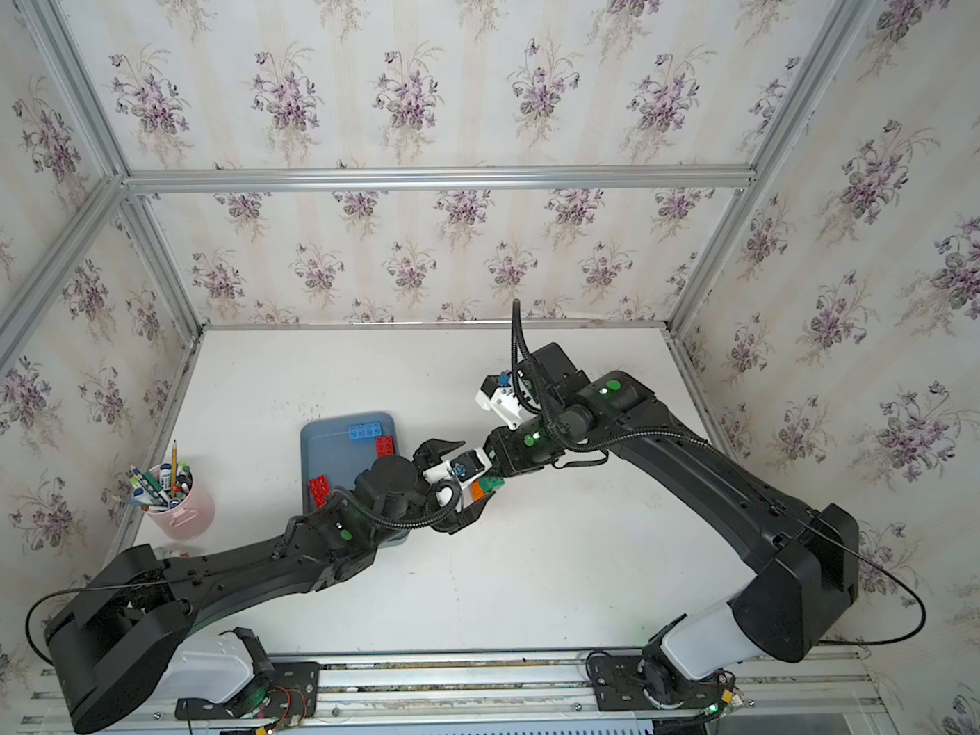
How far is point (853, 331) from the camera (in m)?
0.802
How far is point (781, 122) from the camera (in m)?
0.893
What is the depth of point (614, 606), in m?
0.827
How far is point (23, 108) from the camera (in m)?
0.747
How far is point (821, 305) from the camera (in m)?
0.862
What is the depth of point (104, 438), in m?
0.953
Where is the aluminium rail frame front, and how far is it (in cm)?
(840, 680), 77.5 cm
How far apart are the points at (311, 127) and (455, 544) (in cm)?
79.5
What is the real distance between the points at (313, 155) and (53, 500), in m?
0.741
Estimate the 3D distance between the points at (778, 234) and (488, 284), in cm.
57.6
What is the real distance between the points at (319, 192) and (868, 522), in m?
1.102
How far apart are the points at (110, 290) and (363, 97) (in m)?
0.591
